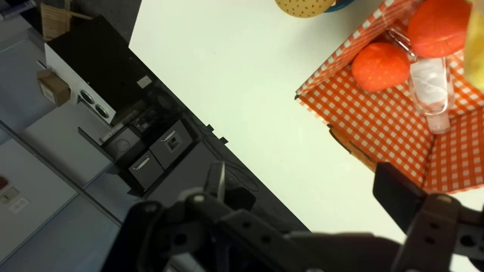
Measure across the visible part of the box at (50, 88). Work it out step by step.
Real span ≈ 21.3 cm
Endpoints: (44, 95), (60, 78)
Apparent span = √((60 − 44)² + (95 − 78)²) = 23 px
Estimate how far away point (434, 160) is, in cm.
30.7
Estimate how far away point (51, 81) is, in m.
2.343
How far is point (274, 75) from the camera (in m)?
0.441
